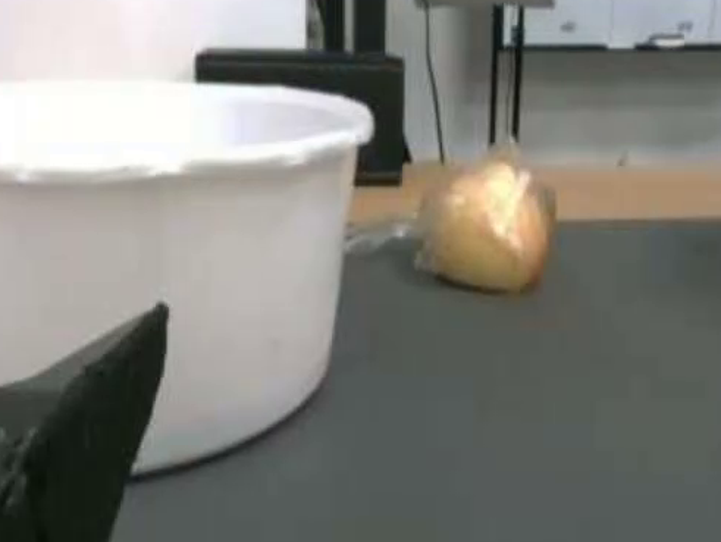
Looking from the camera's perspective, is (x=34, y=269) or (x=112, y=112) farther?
(x=112, y=112)

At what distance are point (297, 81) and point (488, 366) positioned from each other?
0.392m

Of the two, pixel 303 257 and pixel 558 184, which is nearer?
pixel 303 257

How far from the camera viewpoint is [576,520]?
249 millimetres

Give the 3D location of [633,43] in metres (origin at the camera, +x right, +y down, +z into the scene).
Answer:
(1.068, -0.664, 2.769)

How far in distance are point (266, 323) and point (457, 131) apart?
270.4 cm

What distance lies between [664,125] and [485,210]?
114.61 inches

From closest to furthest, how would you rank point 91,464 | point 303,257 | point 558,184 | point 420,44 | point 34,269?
1. point 91,464
2. point 34,269
3. point 303,257
4. point 558,184
5. point 420,44

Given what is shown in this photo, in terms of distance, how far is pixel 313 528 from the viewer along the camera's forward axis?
0.808ft

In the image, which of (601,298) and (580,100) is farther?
(580,100)

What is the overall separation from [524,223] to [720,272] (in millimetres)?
162

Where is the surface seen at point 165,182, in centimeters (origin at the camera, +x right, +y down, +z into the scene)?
(-6.1, -2.0, 22.9)

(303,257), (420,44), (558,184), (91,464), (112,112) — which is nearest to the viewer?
(91,464)

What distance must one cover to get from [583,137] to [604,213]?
8.221 ft

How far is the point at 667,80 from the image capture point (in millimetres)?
2979

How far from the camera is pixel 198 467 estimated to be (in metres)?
0.275

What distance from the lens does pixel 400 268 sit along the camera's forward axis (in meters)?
0.481

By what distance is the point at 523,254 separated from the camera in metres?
0.427

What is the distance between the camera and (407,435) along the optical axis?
0.297m

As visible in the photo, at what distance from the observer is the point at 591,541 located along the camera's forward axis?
239mm

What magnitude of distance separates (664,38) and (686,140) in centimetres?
43.6

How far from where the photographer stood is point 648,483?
268mm

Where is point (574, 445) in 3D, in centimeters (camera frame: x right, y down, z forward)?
(9.0, 5.5, 29.0)
